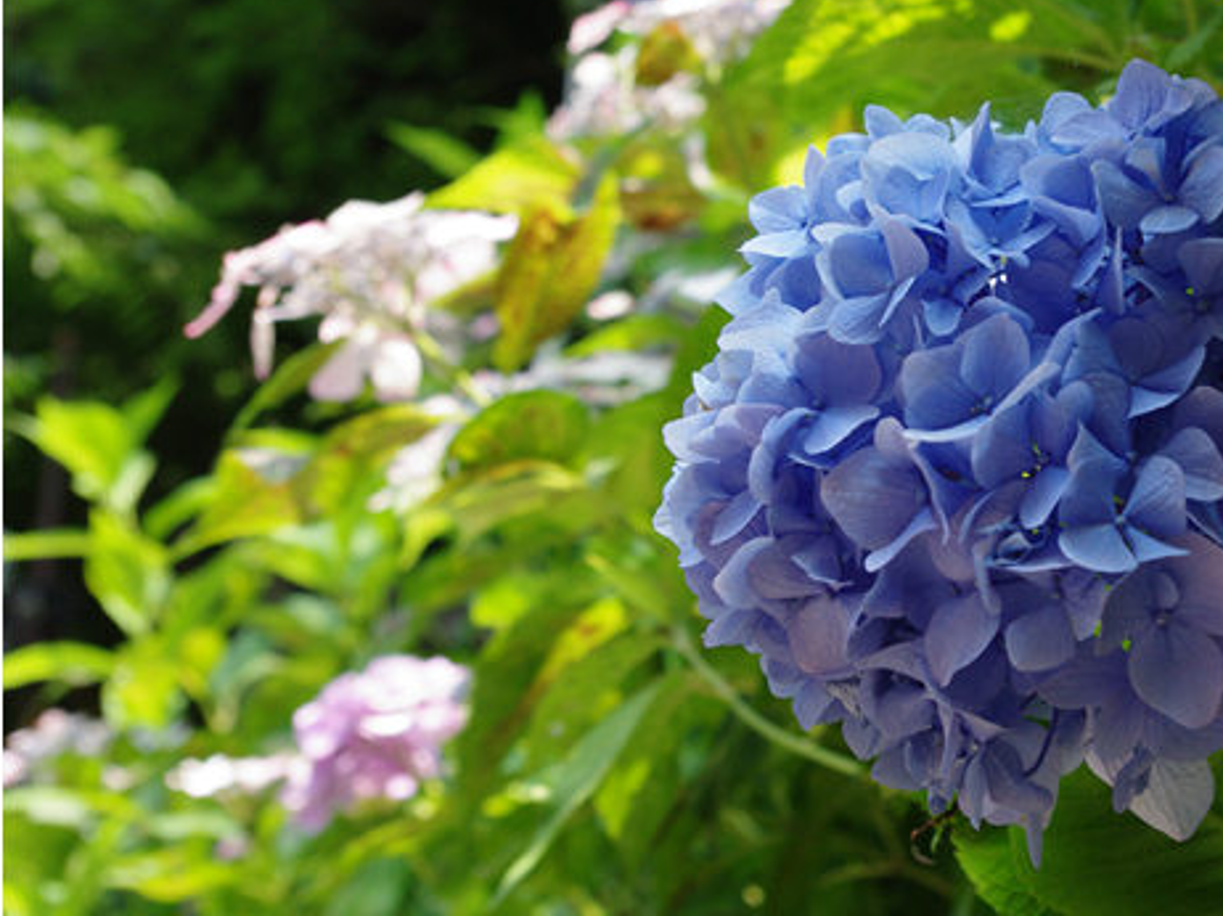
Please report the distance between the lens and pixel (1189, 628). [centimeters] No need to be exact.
Maybe 34 centimeters.

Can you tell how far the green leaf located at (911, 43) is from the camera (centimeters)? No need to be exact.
Roughly 53 centimeters.

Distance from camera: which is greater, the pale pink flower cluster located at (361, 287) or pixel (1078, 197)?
It would be the pale pink flower cluster located at (361, 287).

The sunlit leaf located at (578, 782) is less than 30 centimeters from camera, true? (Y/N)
N.

